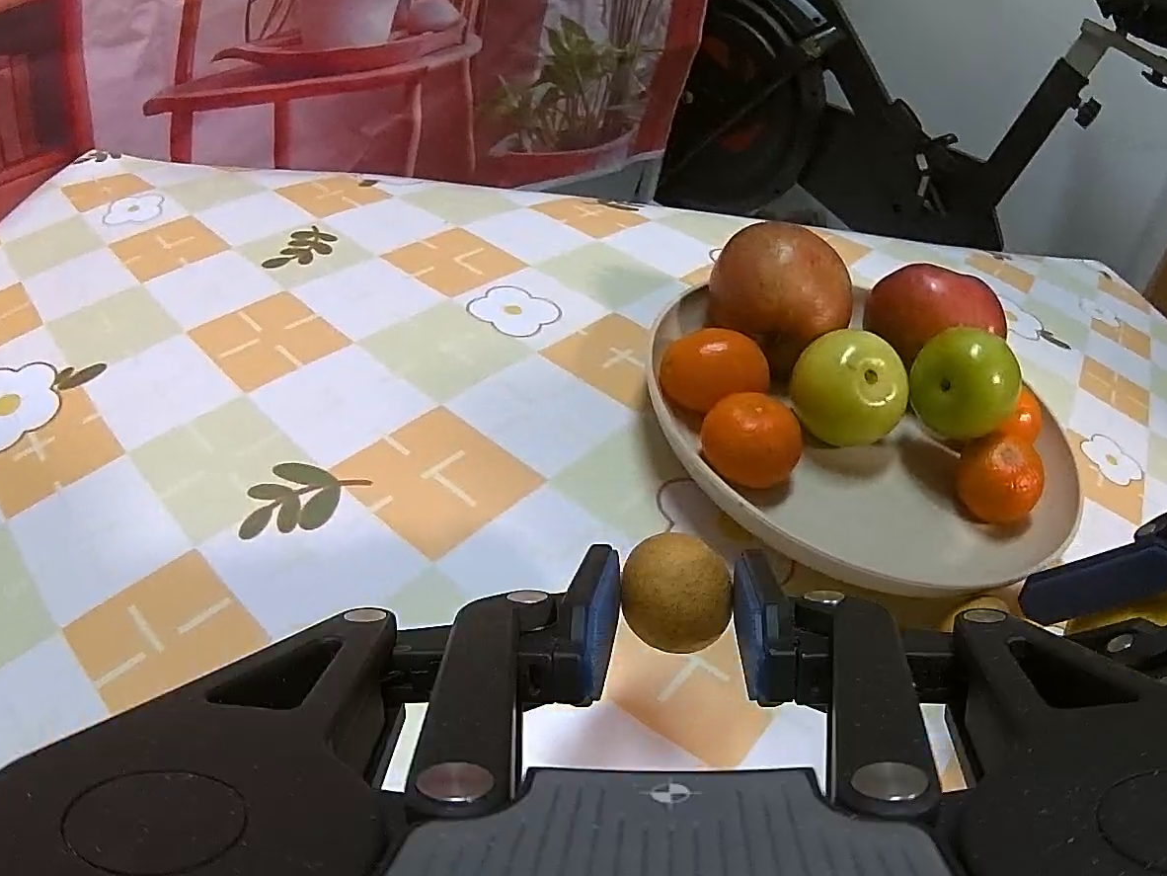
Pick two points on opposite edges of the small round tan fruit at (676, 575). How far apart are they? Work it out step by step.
Real size ~ 2.3 cm
Opposite edges: (676, 533), (676, 653)
Apparent size = 653 - 533 = 120 px
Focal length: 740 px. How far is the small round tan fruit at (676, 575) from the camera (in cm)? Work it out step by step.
Depth = focal length * real size / apparent size = 740 * 2.3 / 120 = 14.2 cm
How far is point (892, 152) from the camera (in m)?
1.223
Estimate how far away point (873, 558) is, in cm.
25.5
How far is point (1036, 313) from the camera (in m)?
0.478
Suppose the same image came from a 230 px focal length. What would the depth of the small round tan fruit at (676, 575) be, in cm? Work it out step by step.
Depth = focal length * real size / apparent size = 230 * 2.3 / 120 = 4.4 cm
